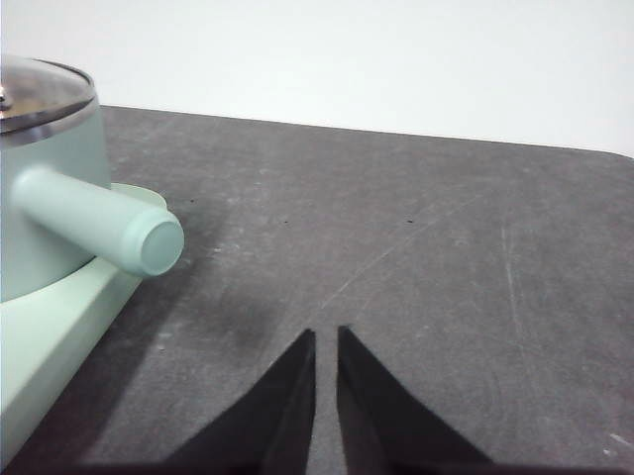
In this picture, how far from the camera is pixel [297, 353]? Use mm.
Approx. 104 mm.
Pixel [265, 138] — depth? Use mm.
Approx. 644 mm.
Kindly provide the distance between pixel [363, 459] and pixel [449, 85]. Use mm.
Approx. 666 mm.
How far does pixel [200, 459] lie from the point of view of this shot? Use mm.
Approx. 67 mm.
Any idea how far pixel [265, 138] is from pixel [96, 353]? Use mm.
Approx. 428 mm.
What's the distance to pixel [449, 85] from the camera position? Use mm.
Approx. 670 mm.
